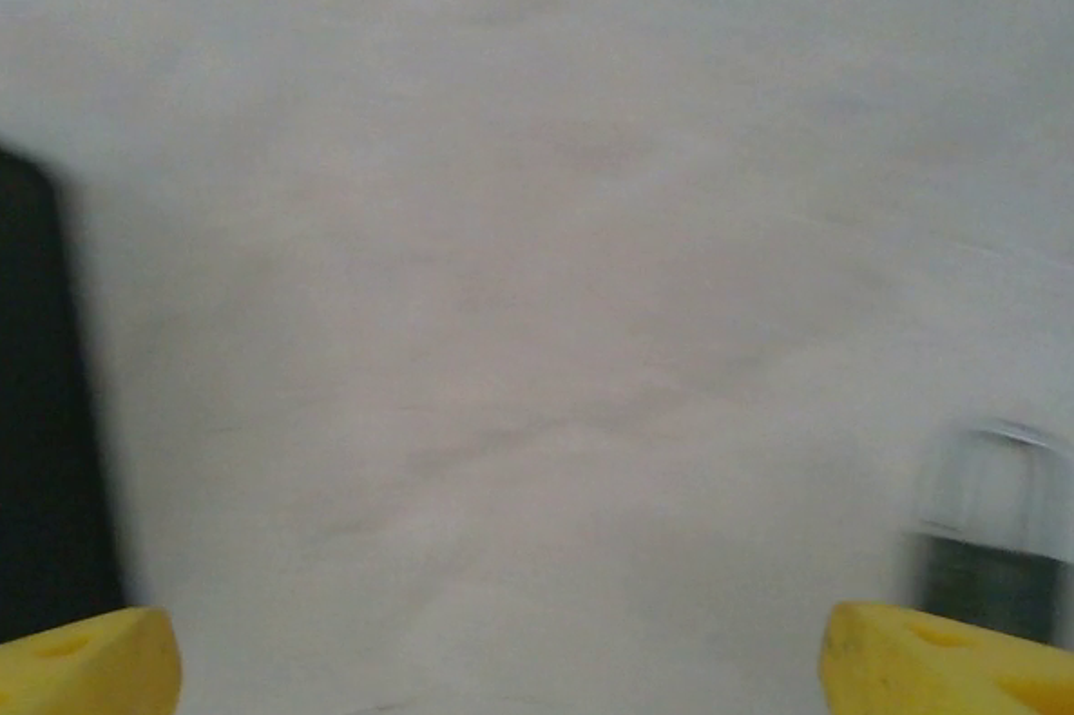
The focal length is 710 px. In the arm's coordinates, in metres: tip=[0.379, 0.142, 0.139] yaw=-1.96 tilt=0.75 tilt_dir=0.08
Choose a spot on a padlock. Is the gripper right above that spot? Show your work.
Padlock: pixel (1004, 585)
Going straight down, the gripper lands at: (666, 569)
Gap right in the picture ≈ 0.083 m
Gap up in the picture ≈ -0.002 m
Picture right, in the arm's axes = (cos(yaw), sin(yaw)) = (cos(-1.96), sin(-1.96)) = (-0.379, -0.925)
Picture up, in the arm's axes = (-sin(yaw), cos(yaw)) = (0.925, -0.379)
Move = gap right · picture right + gap up · picture up = 0.083 · (-0.379, -0.925) + (-0.002) · (0.925, -0.379) = (-0.033, -0.076) m
New position = tip + move = (0.379, 0.142) + (-0.033, -0.076) = (0.346, 0.066) m
Distance to move = √((-0.033)² + (-0.076)²) = 0.083 m
Lined up (within 0.02 m)? 0.083 ≥ 0.02, so no
